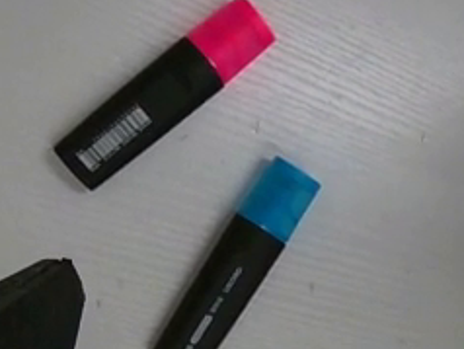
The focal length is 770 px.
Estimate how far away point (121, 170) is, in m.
0.33
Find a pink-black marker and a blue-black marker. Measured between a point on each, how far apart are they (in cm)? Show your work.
Pink-black marker: pixel (166, 92), depth: about 31.8 cm
Blue-black marker: pixel (244, 254), depth: about 33.4 cm
Gap across the image: about 7.5 cm
Depth gap = 33.4 - 31.8 = 1.6 cm
Total distance = sqrt(gap across the image^2 + depth gap^2) = sqrt(7.5^2 + 1.6^2) = 7.7 cm
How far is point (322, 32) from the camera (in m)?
0.36
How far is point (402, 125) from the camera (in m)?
0.38
